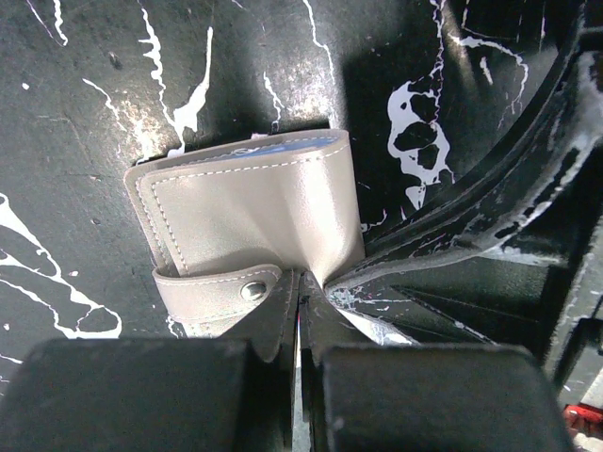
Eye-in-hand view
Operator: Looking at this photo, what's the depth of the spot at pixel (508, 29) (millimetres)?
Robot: 134 millimetres
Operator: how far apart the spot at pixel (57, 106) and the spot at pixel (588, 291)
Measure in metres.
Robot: 0.155 metres
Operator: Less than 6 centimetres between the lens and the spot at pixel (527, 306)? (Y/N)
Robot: N
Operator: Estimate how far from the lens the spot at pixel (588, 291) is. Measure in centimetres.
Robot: 7.1 centimetres
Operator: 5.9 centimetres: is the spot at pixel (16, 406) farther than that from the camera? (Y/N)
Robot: N
